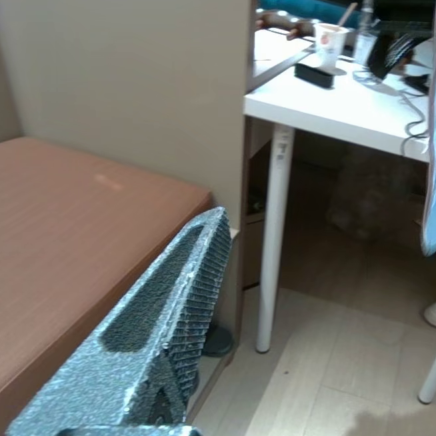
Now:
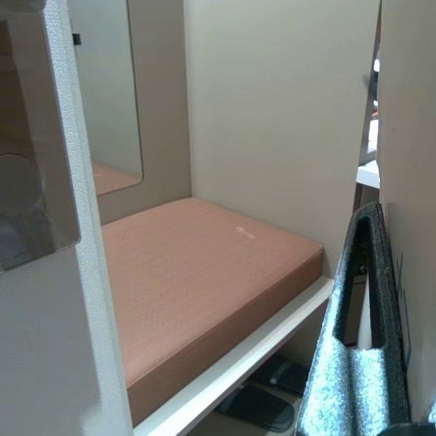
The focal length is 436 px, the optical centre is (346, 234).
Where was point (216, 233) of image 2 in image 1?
[67, 186]
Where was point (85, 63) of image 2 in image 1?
out of view
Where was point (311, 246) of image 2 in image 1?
[197, 192]
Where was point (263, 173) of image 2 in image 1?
[121, 102]
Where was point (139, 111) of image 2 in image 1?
out of view
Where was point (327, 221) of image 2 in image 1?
[212, 160]
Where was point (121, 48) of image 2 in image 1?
out of view
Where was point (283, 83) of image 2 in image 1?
out of view
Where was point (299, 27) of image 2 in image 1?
out of view
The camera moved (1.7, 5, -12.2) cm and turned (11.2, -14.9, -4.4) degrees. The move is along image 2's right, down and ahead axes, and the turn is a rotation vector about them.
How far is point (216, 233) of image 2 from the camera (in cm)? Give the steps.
Match in image 1: (67, 186)
Lens distortion: small
With the camera's turn undone = (67, 186) rotated by (-11.2, 14.9, 4.4) degrees = (209, 258)
Parallax in y = 258 - 233 = 25 px
Pixels from centre = 258 - 234 = 24 px
Depth = (focal length × move down - pixels from centre × move ahead) / parallax = (436 × 5 - 24 × (-12.2)) / 25 = (2180 - (-292.8)) / 25 = 2472.8 / 25 = 98.9 cm
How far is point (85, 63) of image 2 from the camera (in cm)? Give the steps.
Match in image 1: out of view, so can't triangulate
Depth ≈ 100.6 cm
